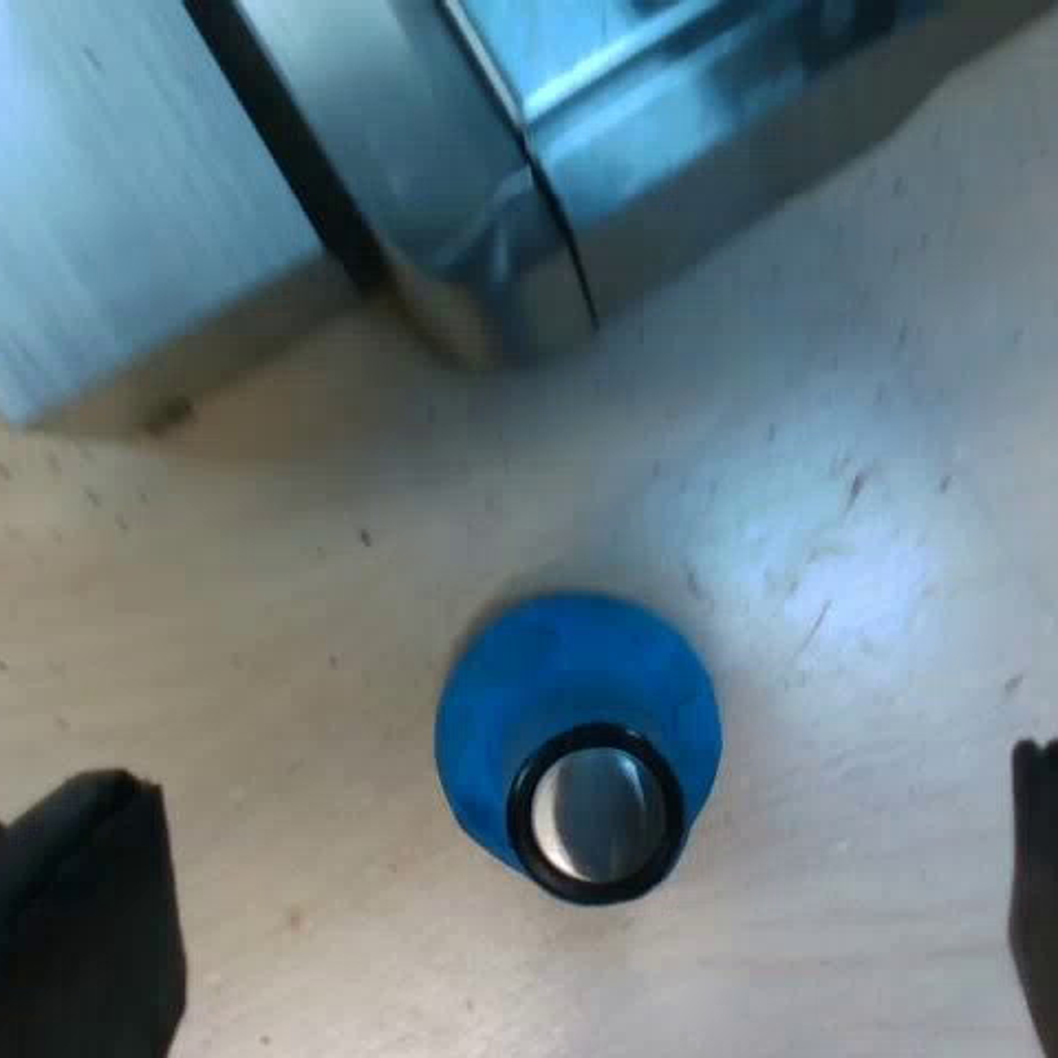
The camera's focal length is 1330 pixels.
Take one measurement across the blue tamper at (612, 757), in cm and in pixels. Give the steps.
True size ≈ 5.1 cm
Edge pixels: (450, 680), (705, 802)
Size in pixels = √((705 - 450)² + (802 - 680)²) = 283 px
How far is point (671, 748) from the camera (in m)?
0.231
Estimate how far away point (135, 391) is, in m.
0.207
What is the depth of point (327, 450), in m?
0.246
